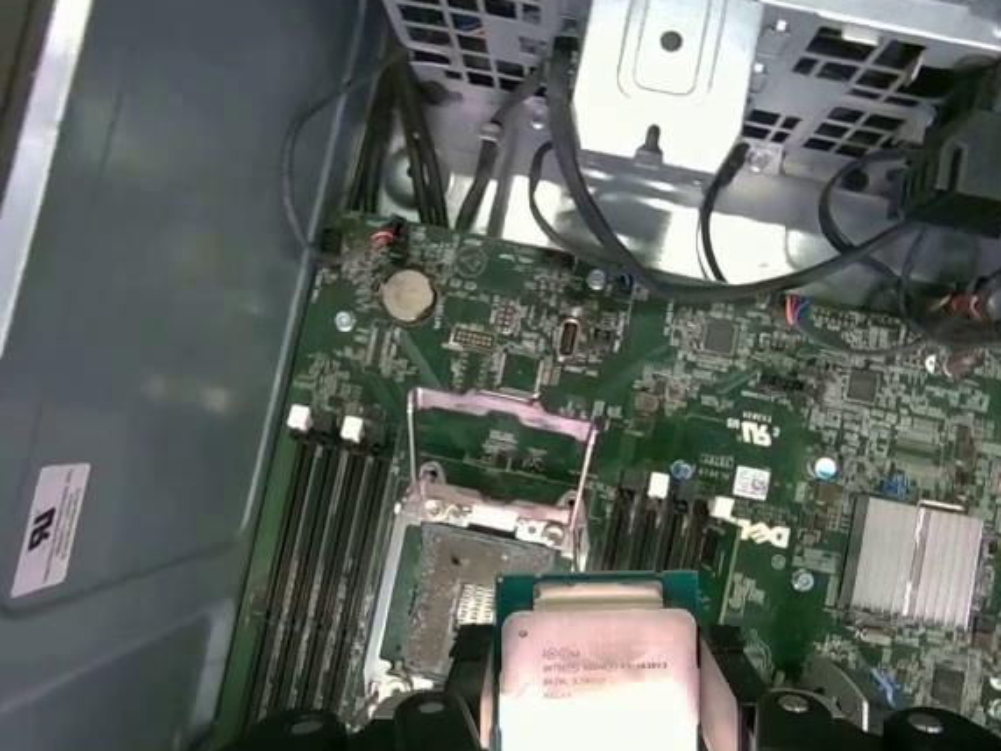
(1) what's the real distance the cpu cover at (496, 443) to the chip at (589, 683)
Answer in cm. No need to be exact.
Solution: Around 13 cm
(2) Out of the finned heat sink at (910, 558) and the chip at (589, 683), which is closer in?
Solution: The chip
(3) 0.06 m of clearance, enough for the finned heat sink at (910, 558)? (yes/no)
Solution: Yes
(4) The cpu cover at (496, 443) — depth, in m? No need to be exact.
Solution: Around 0.27 m
